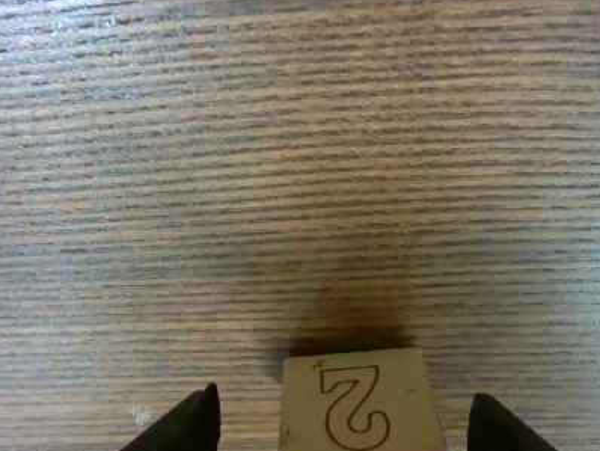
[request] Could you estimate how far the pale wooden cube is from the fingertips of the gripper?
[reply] About 0.5 cm.
